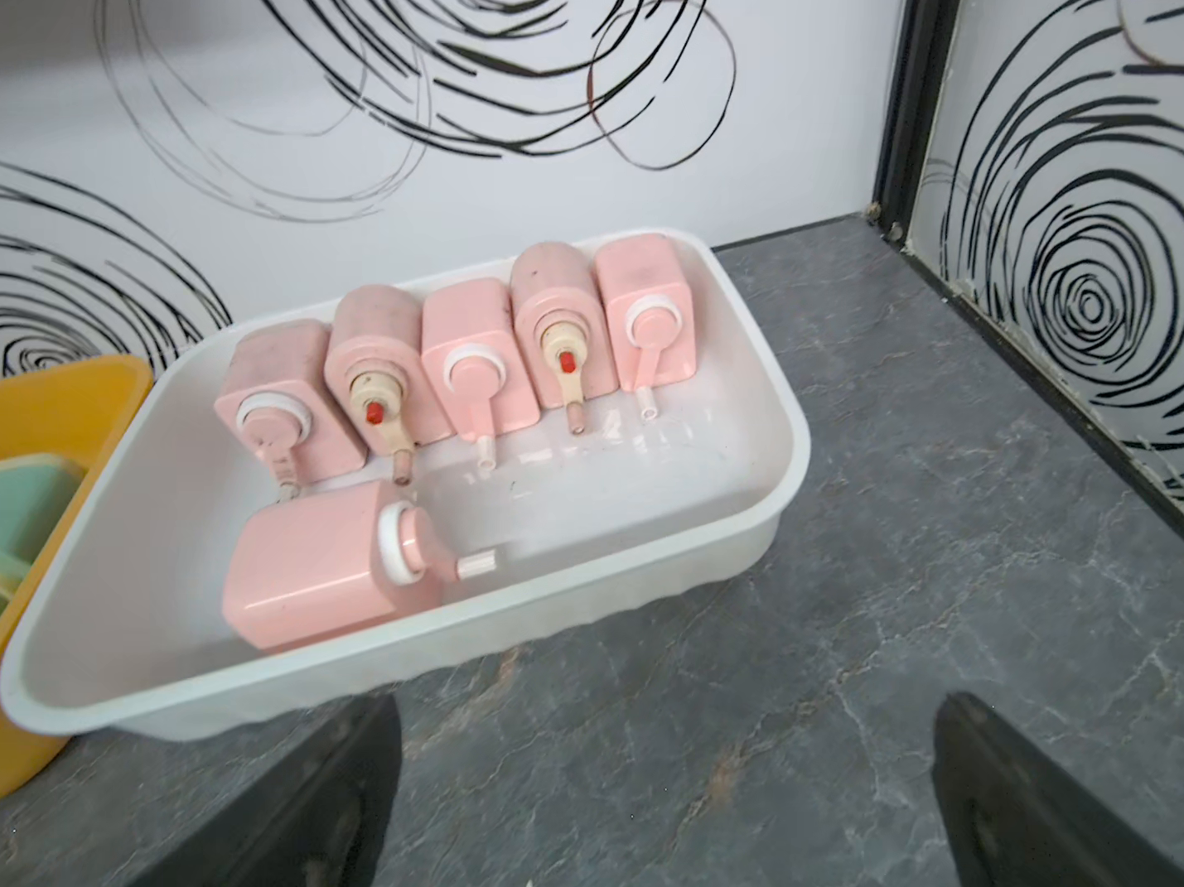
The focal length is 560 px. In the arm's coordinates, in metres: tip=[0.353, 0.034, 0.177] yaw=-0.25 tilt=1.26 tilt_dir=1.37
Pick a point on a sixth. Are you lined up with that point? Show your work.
Sixth: at (308, 566)
Where the gripper would land if lowered vertically: (726, 883)
Gap right in the picture ≈ -0.162 m
Gap up in the picture ≈ 0.086 m
Picture right, in the arm's axes = (cos(yaw), sin(yaw)) = (cos(-0.25), sin(-0.25)) = (0.969, -0.247)
Picture up, in the arm's axes = (-sin(yaw), cos(yaw)) = (0.247, 0.969)
Move = gap right × picture right + gap up × picture up = -0.162 × (0.969, -0.247) + 0.086 × (0.247, 0.969) = (-0.136, 0.123) m
Target = tip + move = (0.353, 0.034) + (-0.136, 0.123) = (0.217, 0.157) m
Length of the move = √((-0.136)² + 0.123²) = 0.183 m
Lined up (within 0.02 m)? 0.183 ≥ 0.02, so no
